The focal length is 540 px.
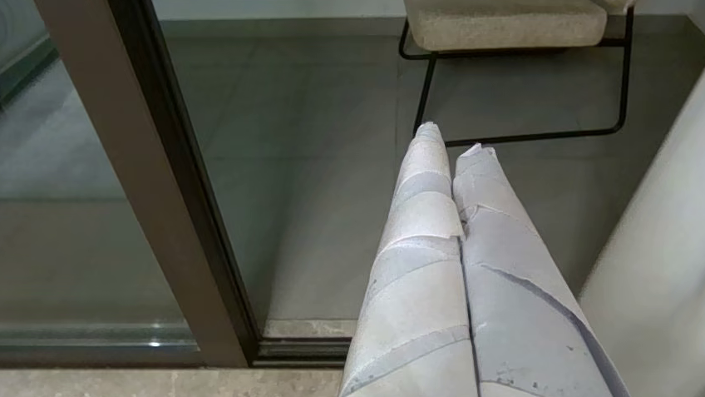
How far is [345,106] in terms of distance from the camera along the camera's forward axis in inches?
72.29

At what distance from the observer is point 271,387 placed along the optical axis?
107.6cm

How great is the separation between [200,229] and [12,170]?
108.7 cm

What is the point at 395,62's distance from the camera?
202.3 centimetres

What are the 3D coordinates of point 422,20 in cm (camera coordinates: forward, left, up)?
(144.0, -19.0, 47.7)

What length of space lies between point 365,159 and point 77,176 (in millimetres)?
822

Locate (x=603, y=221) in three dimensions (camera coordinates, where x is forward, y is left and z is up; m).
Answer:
(1.364, -0.665, -0.062)

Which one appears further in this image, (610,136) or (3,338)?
(610,136)

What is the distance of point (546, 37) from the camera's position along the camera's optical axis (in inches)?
56.32

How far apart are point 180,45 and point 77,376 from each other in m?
1.41

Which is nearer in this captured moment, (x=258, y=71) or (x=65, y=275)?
(x=65, y=275)

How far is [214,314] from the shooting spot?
1.00 meters

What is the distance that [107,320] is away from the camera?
122.2cm

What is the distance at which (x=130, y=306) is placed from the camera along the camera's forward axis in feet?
4.15

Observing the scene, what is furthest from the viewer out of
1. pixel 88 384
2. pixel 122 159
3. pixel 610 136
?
pixel 610 136

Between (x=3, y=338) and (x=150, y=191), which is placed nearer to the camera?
(x=150, y=191)

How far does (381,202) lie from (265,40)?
104.8cm

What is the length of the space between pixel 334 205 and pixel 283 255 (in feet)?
0.69

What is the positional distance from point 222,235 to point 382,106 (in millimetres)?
994

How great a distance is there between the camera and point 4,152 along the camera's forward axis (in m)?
1.70

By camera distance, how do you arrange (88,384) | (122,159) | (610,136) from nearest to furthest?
(122,159) → (88,384) → (610,136)

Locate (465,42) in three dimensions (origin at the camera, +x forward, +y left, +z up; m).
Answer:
(1.437, -0.305, 0.419)

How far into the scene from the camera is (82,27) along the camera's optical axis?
639mm
